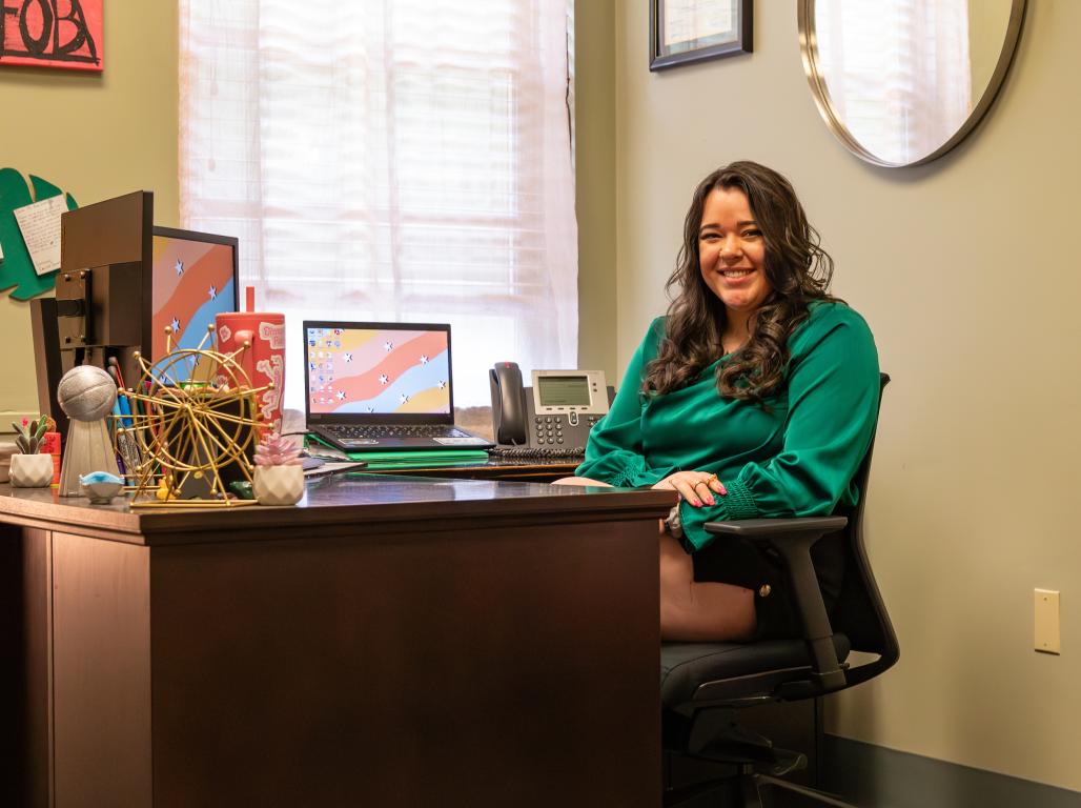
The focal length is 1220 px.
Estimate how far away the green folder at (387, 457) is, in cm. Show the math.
Opposite edges: (310, 447), (486, 463)
True size parallel to the image plane: about 38.3 cm
Apparent size = sqrt((486 - 310)^2 + (463 - 447)^2) = 177 px
Distance = focal length * true size / apparent size = 1220 * 38.3 / 177 = 264.0 cm
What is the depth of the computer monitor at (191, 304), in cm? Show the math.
Opposite edges: (184, 229), (184, 380)
True size parallel to the image plane: about 30.3 cm
Apparent size = 380 - 229 = 151 px
Distance = focal length * true size / apparent size = 1220 * 30.3 / 151 = 244.8 cm
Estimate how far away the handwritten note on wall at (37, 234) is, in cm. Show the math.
Opposite edges: (34, 202), (57, 271)
True size parallel to the image plane: about 16.7 cm
Apparent size = sqrt((57 - 34)^2 + (271 - 202)^2) = 73 px
Distance = focal length * true size / apparent size = 1220 * 16.7 / 73 = 279.1 cm
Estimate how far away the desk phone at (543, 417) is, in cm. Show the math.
Opposite edges: (491, 402), (611, 402)
True size parallel to the image plane: about 29.3 cm
Apparent size = 611 - 491 = 120 px
Distance = focal length * true size / apparent size = 1220 * 29.3 / 120 = 297.9 cm
